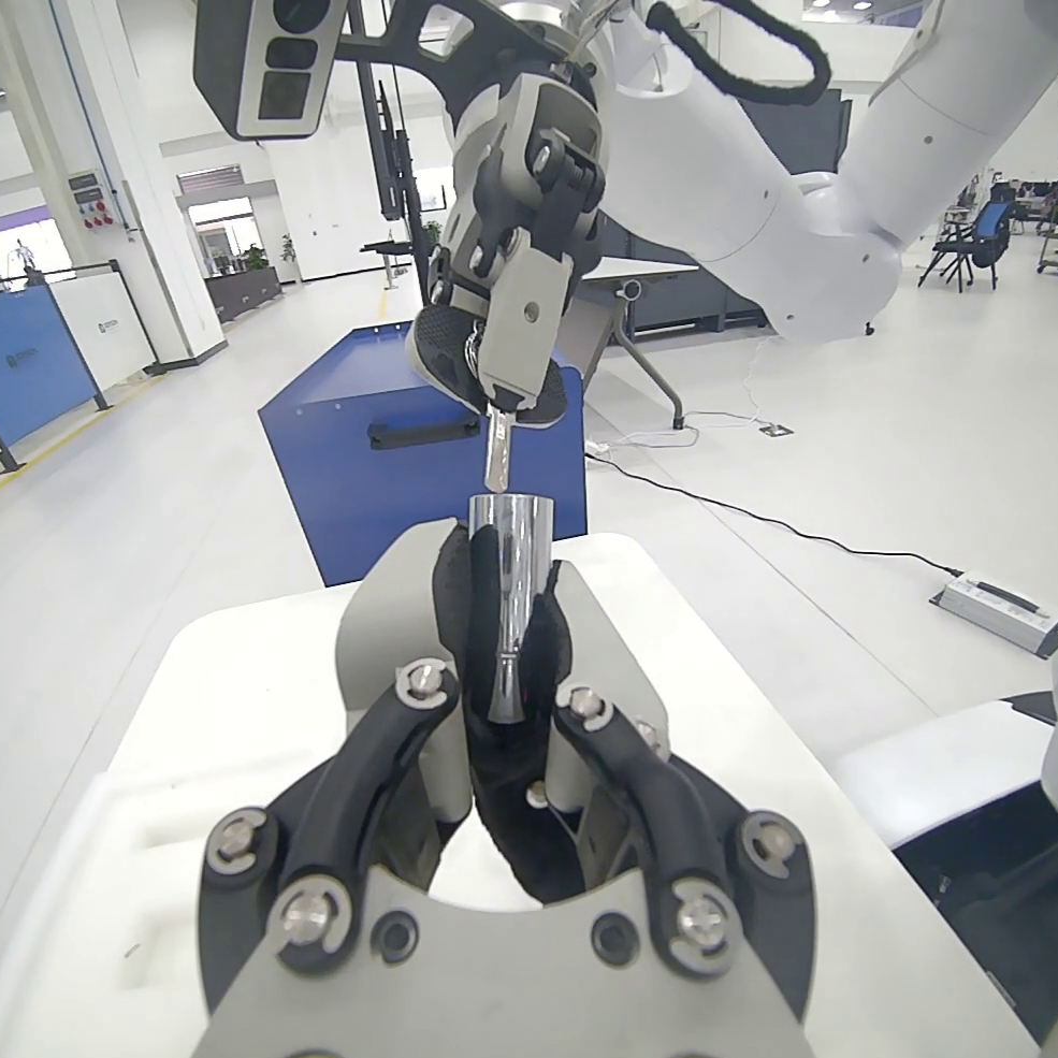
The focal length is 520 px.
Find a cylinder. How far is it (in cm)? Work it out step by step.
Pixel: (510, 525)
Endpoints: (500, 723), (512, 495)
Size in pixels = sqrt((512 - 500)^2 + (723 - 495)^2) = 228 px
True size ≈ 5.0 cm
Distance = focal length * true size / size in pixels = 520 * 5.0 / 228 = 11.4 cm
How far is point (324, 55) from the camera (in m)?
0.15
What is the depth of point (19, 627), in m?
1.77
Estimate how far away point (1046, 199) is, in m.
4.38
